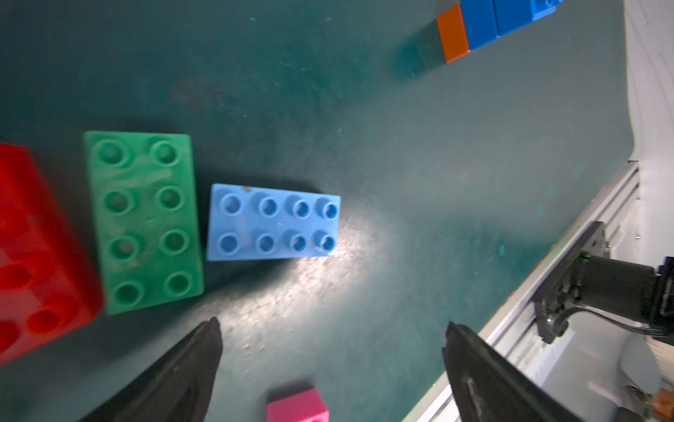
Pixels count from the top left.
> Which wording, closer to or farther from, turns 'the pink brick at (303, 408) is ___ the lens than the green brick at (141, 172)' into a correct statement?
farther from
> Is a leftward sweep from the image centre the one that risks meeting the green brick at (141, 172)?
yes
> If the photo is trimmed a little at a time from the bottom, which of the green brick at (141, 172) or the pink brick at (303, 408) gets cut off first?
the pink brick
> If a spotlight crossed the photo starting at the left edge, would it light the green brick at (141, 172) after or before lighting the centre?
before
